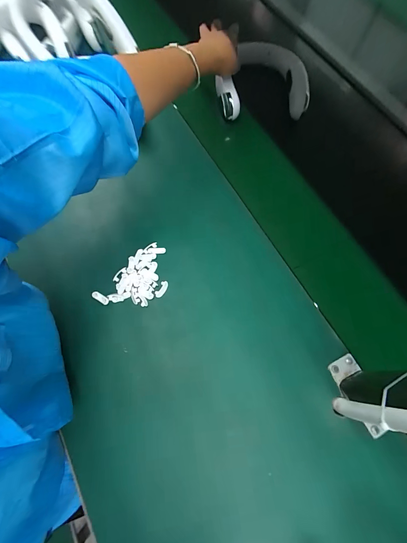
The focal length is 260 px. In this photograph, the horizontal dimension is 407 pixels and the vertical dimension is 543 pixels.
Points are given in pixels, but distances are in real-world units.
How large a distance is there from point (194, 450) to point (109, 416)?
0.414 feet

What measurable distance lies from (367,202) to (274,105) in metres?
0.602

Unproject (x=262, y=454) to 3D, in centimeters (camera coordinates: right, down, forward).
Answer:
(8.0, 24.5, 35.1)

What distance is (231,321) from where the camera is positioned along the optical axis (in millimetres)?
405

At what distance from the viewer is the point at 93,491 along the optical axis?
1.052ft

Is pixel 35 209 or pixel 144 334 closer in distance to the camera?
pixel 35 209

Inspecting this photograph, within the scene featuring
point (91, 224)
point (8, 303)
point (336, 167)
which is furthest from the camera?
point (336, 167)

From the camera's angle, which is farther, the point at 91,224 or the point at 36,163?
the point at 91,224

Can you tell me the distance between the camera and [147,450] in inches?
13.93

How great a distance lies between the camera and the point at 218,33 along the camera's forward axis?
488 mm

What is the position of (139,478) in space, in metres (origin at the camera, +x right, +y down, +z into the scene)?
(-0.082, 0.265, 0.336)

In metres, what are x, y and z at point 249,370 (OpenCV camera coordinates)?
(0.071, 0.152, 0.401)

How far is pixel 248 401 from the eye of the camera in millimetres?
387

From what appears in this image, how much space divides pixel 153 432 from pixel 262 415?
0.157 m

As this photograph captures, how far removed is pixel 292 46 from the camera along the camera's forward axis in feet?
2.144

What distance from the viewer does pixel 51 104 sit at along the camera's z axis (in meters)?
0.247

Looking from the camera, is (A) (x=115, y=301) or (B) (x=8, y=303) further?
(A) (x=115, y=301)

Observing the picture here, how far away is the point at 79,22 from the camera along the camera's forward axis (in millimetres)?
561

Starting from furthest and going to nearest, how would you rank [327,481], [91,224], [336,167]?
[336,167] → [91,224] → [327,481]

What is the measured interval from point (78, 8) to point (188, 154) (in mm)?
384

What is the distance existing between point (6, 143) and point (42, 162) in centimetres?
3.1

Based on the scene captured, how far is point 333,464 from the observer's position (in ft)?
1.090

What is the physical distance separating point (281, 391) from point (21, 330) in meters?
0.343
